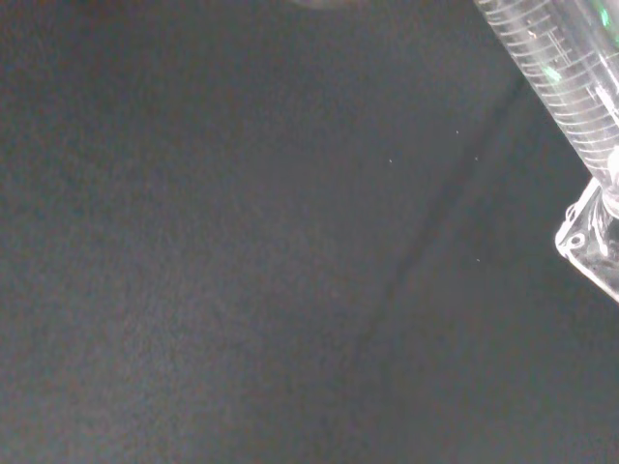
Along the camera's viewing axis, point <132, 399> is 29.7 cm out.
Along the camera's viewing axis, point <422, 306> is 34.5 cm out.
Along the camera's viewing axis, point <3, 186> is 25.7 cm out.
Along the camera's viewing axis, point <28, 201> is 26.2 cm out.
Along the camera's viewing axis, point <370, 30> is 29.8 cm out.
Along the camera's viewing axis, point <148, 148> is 27.4 cm out.
